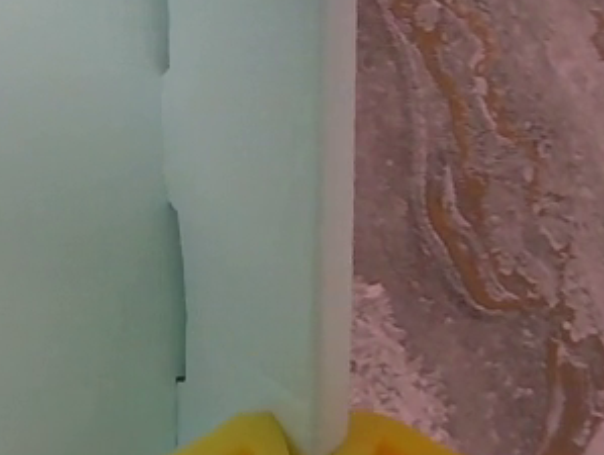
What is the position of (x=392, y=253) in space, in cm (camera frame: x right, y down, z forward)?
(1.6, 0.4, 13.7)

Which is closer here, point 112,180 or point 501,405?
point 112,180

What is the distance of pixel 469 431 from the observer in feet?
0.497

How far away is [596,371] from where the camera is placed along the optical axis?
0.549 feet

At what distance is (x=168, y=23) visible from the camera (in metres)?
0.107

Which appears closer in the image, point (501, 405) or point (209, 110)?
point (209, 110)

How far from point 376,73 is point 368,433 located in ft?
0.211

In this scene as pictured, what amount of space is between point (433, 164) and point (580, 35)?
4.3cm

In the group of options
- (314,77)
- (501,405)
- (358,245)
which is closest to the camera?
(314,77)

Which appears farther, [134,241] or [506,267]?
[506,267]

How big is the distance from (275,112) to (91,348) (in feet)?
0.165

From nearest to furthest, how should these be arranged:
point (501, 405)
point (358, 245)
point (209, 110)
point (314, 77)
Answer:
1. point (314, 77)
2. point (209, 110)
3. point (358, 245)
4. point (501, 405)

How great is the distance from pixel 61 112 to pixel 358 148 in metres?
0.050

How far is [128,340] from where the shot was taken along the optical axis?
0.378 feet

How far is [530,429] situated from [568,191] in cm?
4.8

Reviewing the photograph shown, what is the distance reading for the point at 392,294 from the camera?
0.138 metres

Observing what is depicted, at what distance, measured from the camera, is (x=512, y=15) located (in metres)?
0.143

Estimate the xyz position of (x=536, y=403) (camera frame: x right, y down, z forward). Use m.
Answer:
(0.046, 0.034, 0.160)

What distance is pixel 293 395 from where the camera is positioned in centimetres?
8.5

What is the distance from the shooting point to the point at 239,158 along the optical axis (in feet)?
0.298

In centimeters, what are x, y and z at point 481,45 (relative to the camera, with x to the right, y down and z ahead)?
(3.3, -3.3, 14.1)

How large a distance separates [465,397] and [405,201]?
40 mm

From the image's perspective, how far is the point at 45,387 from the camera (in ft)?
0.363
